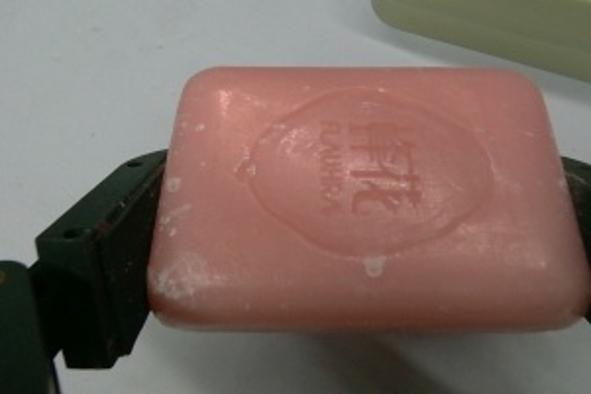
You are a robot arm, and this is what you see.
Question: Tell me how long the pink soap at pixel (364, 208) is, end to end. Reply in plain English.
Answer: It's 71 millimetres long.

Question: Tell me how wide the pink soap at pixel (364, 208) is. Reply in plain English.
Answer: Somewhere near 48 millimetres.

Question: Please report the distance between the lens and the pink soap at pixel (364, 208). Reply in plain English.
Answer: About 72 millimetres from the camera.

